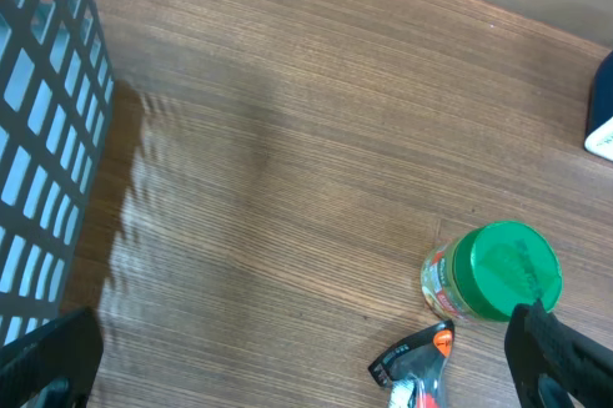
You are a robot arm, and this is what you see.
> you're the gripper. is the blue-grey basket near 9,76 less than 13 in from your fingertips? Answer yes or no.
Yes
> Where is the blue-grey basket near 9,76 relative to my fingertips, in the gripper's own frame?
Left: 4.9 in, up: 1.5 in, forward: 4.0 in
